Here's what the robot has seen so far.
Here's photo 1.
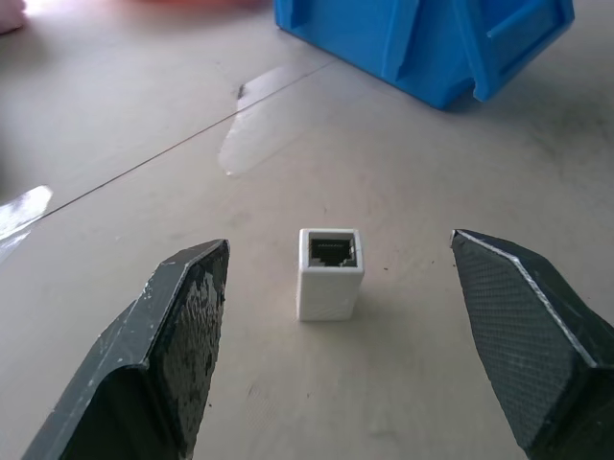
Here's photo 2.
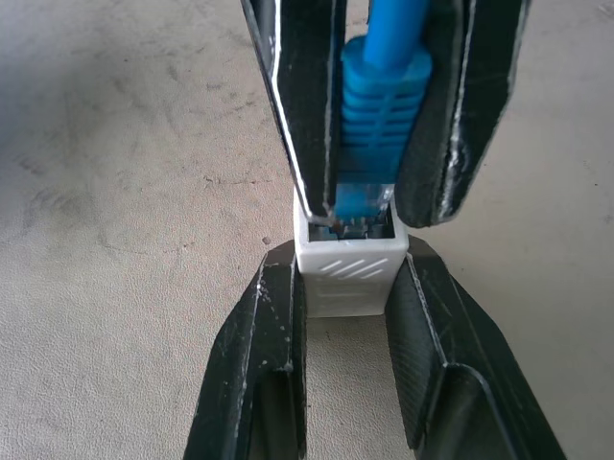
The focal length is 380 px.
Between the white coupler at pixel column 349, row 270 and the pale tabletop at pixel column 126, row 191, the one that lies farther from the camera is the pale tabletop.
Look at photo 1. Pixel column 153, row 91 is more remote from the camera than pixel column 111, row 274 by 8 cm.
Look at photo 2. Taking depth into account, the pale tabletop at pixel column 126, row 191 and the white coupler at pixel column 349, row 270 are 8 cm apart.
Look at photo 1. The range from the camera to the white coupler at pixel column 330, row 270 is 12 cm.
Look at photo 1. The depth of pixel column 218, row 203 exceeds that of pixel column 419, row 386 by 6 cm.
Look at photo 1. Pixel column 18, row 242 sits 17 cm from the camera.
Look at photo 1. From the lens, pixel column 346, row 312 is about 14 cm away.
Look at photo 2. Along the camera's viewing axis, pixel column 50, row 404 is 9 cm out.
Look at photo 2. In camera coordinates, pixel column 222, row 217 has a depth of 11 cm.
